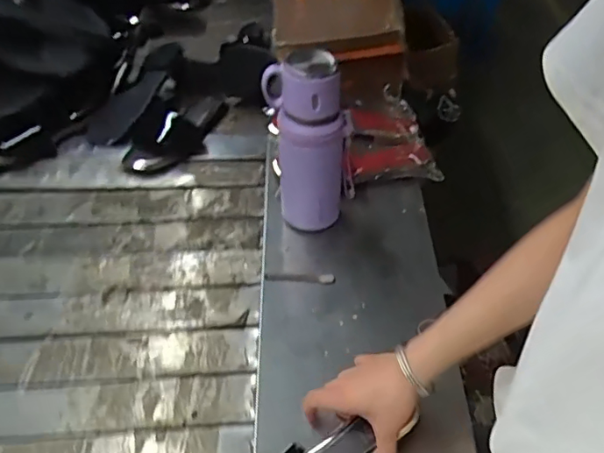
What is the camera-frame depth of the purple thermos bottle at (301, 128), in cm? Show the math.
Edges: (295, 50), (324, 230)
Actual size across the line of sight ≈ 22.9 cm
Size in the image = sqrt((324 - 295)^2 + (230 - 50)^2) = 182 px
Focal length ≈ 550 px
Distance = focal length * actual size / size in the image = 550 * 22.9 / 182 = 69.2 cm
